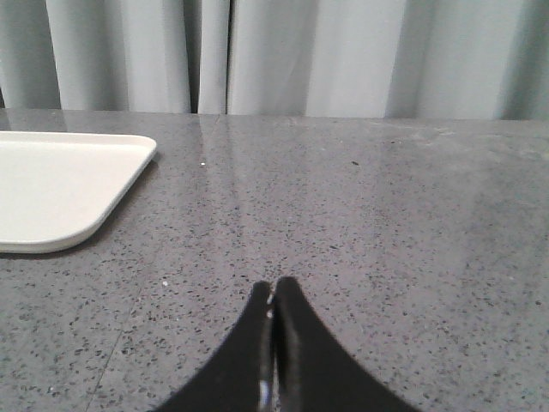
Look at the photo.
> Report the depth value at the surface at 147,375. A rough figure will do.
197 mm
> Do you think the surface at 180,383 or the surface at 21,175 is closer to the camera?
the surface at 180,383
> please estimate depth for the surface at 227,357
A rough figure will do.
76 mm
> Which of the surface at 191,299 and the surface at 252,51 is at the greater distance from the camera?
the surface at 252,51
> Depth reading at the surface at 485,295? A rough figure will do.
255 mm
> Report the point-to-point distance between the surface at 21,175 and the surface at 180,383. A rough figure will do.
292 mm
